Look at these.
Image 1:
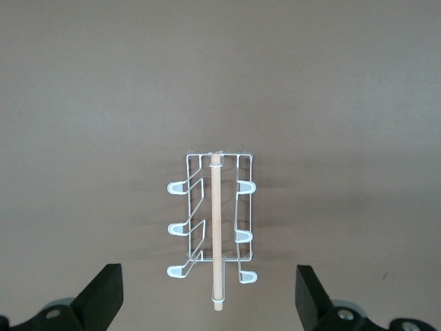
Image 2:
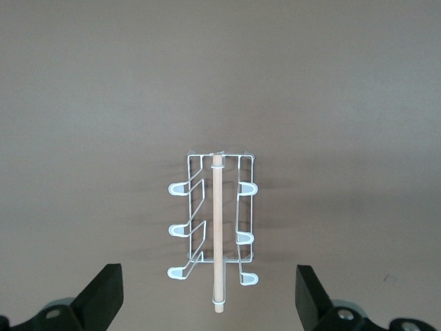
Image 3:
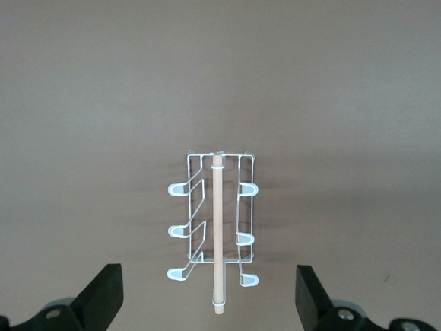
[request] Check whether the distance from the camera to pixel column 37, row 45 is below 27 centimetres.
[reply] No
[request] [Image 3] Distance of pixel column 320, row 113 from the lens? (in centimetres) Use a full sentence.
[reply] The range from the camera to pixel column 320, row 113 is 58.7 centimetres.
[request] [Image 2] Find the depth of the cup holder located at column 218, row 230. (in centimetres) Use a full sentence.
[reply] The z-distance from the camera to the cup holder located at column 218, row 230 is 44.3 centimetres.
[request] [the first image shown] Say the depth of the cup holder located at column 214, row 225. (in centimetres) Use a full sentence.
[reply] The cup holder located at column 214, row 225 appears at a camera distance of 44.6 centimetres.
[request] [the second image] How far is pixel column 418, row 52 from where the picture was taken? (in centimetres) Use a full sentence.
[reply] From the lens, pixel column 418, row 52 is about 57.4 centimetres away.
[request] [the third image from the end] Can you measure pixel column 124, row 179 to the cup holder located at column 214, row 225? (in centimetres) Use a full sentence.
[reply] A straight line from pixel column 124, row 179 to the cup holder located at column 214, row 225 would be 26.8 centimetres long.
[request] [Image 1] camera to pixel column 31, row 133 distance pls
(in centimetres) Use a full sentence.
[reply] From the lens, pixel column 31, row 133 is about 61.8 centimetres away.
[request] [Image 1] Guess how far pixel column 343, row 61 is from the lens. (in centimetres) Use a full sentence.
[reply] The z-distance from the camera to pixel column 343, row 61 is 58.4 centimetres.
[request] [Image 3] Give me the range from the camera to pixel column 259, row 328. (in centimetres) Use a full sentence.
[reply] The camera is separated from pixel column 259, row 328 by 64.6 centimetres.
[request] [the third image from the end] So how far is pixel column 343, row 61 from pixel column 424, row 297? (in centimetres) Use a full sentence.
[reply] Measured point to point, pixel column 343, row 61 and pixel column 424, row 297 are 54.6 centimetres apart.
